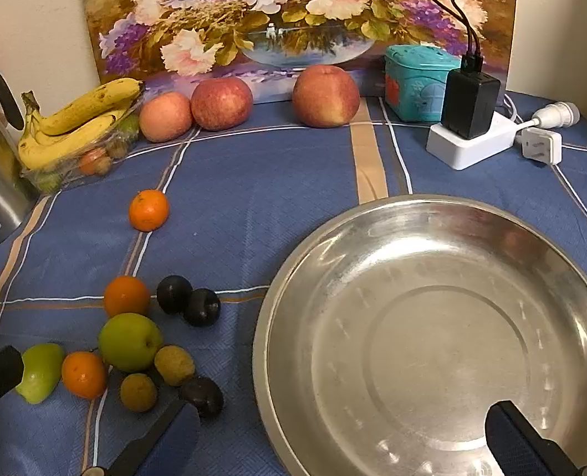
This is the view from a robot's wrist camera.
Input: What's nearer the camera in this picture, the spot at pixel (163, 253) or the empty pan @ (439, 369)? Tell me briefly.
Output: That would be the empty pan @ (439, 369).
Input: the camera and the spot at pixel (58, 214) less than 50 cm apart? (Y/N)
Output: Y
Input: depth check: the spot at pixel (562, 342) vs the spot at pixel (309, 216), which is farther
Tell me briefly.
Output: The more distant is the spot at pixel (309, 216).
